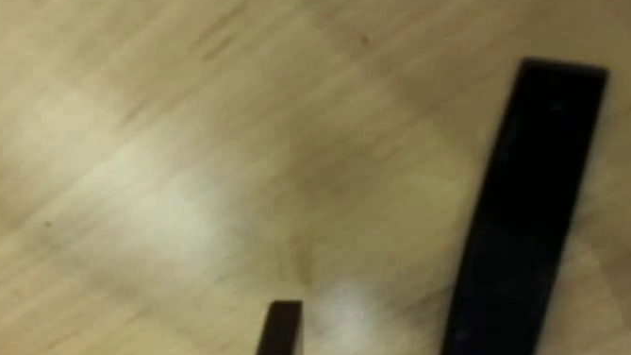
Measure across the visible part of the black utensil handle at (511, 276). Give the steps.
Actual span ≈ 2.2 cm
Endpoints: (461, 263), (552, 287)
Span in pixels = √((552 − 461)² + (287 − 263)²) = 94 px
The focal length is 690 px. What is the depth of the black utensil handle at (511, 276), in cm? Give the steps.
Depth = focal length × actual span / span in pixels = 690 × 2.2 / 94 = 16.1 cm
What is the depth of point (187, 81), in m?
0.134
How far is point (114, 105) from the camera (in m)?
0.137
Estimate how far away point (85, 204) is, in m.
0.152
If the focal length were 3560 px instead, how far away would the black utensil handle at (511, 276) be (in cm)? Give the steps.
Depth = focal length × actual span / span in pixels = 3560 × 2.2 / 94 = 83.3 cm
